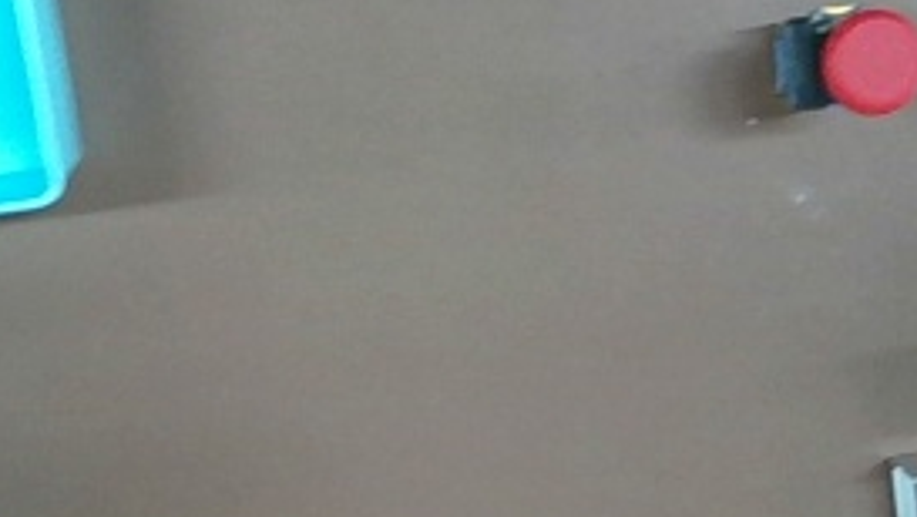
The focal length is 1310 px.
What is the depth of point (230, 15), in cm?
53.6
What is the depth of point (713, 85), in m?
0.547
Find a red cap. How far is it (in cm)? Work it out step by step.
Location: (875, 65)
Edges: (876, 11), (876, 115)
Apparent span = 115 - 11 = 104 px
Real span ≈ 3.9 cm
Distance = focal length · real span / apparent span = 1310 · 3.9 / 104 = 49.1 cm
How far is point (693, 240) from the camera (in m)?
0.554
